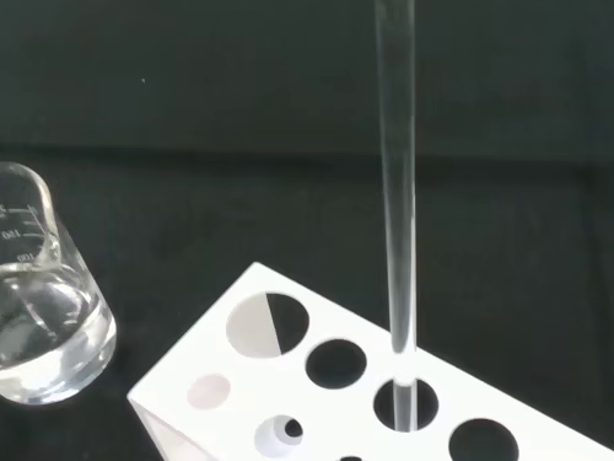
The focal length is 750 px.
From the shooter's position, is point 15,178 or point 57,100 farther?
point 57,100

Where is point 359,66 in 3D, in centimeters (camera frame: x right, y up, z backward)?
(3.6, 11.1, -51.3)

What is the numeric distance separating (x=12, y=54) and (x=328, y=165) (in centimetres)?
26.3

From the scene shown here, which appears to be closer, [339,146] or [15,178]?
[15,178]

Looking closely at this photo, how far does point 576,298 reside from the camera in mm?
371

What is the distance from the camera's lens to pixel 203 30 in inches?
21.99

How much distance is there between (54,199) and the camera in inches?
17.91

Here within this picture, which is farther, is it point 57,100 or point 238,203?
point 57,100

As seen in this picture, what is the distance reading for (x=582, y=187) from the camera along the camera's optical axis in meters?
0.419

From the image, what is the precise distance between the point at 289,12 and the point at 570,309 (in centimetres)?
31.5

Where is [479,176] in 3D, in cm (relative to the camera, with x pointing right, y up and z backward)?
(10.0, 3.1, -43.3)

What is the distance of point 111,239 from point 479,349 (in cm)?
21.3

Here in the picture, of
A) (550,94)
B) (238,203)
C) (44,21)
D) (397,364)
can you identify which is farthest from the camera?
(44,21)

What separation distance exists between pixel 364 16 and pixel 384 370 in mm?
360

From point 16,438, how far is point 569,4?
17.73 inches

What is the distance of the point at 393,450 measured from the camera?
235 mm

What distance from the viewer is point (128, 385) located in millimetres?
363

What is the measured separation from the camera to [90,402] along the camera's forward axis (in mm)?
359

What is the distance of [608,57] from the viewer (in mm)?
494

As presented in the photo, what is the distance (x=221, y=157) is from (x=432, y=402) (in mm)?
256

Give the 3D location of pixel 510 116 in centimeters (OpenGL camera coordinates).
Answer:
(12.6, 7.1, -46.5)

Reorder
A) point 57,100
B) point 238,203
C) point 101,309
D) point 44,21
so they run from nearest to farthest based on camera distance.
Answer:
1. point 101,309
2. point 238,203
3. point 57,100
4. point 44,21

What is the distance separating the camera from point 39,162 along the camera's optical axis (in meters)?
0.478
